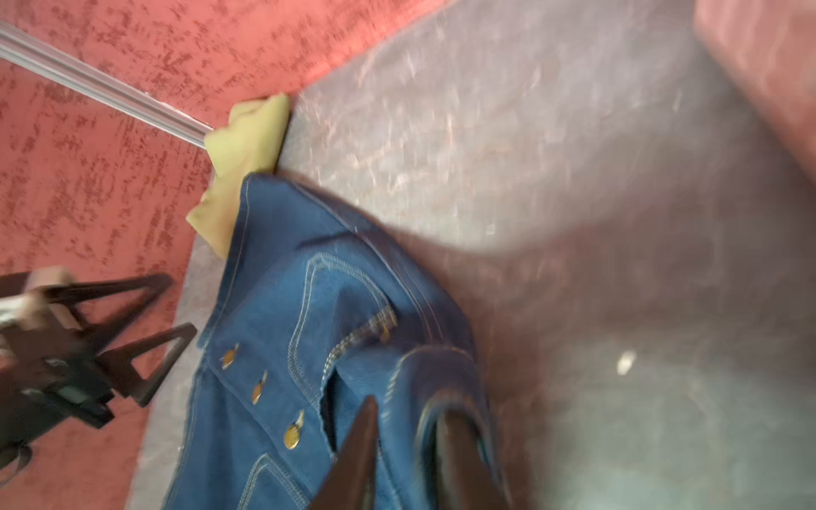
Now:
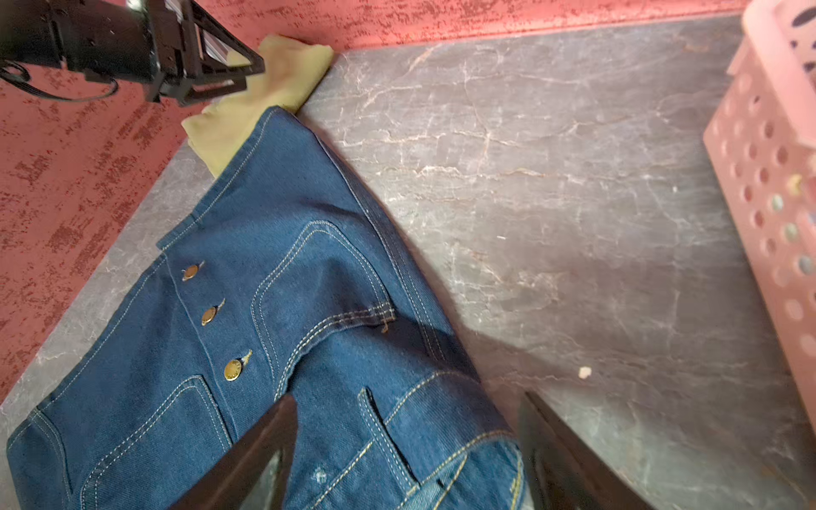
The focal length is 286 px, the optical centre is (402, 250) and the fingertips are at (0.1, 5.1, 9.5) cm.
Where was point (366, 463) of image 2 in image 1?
out of view
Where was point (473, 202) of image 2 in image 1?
[453, 202]
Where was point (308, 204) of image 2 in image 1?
[302, 246]
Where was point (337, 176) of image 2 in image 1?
[321, 210]
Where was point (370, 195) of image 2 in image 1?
[355, 213]
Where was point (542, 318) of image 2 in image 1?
[558, 311]
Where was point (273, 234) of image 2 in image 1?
[284, 289]
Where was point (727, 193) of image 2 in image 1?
[744, 89]
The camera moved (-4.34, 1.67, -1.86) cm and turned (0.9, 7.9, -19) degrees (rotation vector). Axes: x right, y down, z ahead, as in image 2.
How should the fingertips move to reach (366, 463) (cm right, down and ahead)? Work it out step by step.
In image 1: out of view, so can't triangulate
Depth by eye ≈ 18.7 cm
Right of the camera ≈ -2.3 cm
Down from the camera ≈ 13.0 cm
Offset = (right, down, depth) − fingertips = (-2.3, 13.0, 18.7) − (0.1, 5.1, 9.5) = (-2.4, 7.9, 9.2) cm
Would the fingertips close on that exact spot? no
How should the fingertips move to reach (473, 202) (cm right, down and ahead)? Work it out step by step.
In image 1: (453, 202)
Lens distortion: small
Corrected for the turn = (453, 202) rotated by (-0.9, -7.9, 19) degrees = (425, 220)
Parallax in x = 425 − 473 = -48 px
Pixels from centre = 425 − 402 = 23 px
Depth = (focal length × move right − pixels from centre × move ahead) / parallax = (286 × (-4.34) − 23 × (-1.86)) / (-48) = (-1241.24 − (-42.78)) / (-48) = -1198.46 / (-48) = 25.0 cm
Right of the camera ≈ 6.2 cm
Down from the camera ≈ -3.8 cm
Offset = (right, down, depth) − fingertips = (6.2, -3.8, 25.0) − (0.1, 5.1, 9.5) = (6.1, -8.9, 15.5) cm
Would the fingertips close on that exact spot? no
